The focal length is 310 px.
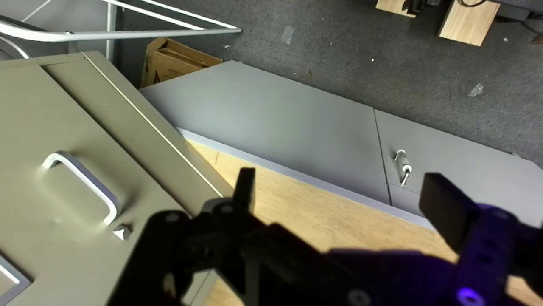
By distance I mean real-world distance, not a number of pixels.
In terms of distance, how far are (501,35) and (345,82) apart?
0.56m

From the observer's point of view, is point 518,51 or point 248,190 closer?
point 248,190

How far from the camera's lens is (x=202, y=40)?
1.37m

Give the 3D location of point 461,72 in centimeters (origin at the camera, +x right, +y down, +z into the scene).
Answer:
(72.0, -31.3, 119.0)

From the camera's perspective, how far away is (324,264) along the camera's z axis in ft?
0.26

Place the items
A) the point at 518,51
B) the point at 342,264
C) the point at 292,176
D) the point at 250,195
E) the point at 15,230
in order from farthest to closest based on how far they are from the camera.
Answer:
the point at 518,51 → the point at 292,176 → the point at 15,230 → the point at 250,195 → the point at 342,264

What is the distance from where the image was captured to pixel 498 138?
1.25m

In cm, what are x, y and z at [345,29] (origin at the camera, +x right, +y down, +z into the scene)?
(28.1, -49.0, 122.0)

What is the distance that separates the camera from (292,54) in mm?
1297

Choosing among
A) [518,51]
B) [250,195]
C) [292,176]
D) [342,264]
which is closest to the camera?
[342,264]

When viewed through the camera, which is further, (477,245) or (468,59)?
(468,59)

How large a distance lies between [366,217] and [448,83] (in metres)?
0.94

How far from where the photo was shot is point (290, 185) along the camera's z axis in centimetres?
54.2

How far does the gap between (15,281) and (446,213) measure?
1.138 ft

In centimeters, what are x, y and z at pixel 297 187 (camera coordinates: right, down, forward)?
(4.1, 5.7, 54.1)

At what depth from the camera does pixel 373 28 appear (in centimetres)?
119.7

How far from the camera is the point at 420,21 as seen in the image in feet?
3.80

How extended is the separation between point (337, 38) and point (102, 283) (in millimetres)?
1174

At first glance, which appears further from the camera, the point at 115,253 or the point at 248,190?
the point at 115,253

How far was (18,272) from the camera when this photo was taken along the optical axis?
0.28 metres

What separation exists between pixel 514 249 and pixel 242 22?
136.0 cm

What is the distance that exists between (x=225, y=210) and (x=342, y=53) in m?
1.25

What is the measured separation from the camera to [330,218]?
21.38 inches
